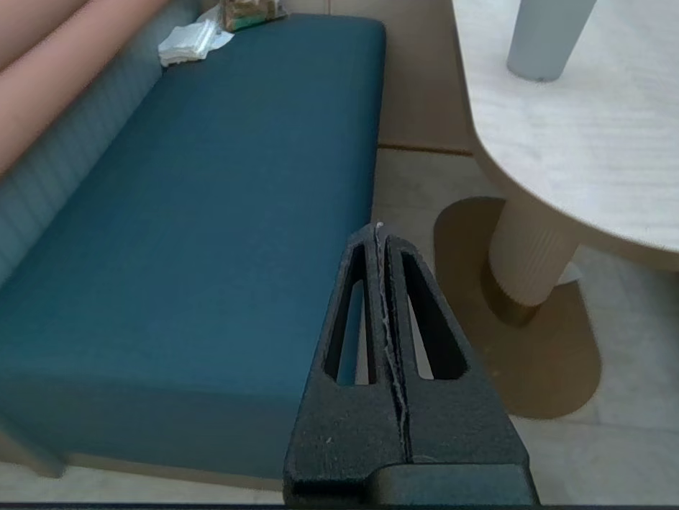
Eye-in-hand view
Prompt: Work out how far the surface at <102, 405> is from the camera's viewpoint. Give it in mm.
Response: 554 mm

Prompt: Tell me how far into the scene the surface at <602, 217> sits, measured from the camera. Give it in mm.
Response: 336 mm

Prompt: Let me know the depth of the surface at <546, 215>. Give it in mm.
Response: 349 mm

Prompt: Is the surface at <625, 341> more in the foreground than the surface at <514, 234>? (yes/no)
Response: no

Prompt: distance from camera to the surface at <499, 297>? Give it in mm.
Response: 1140 mm

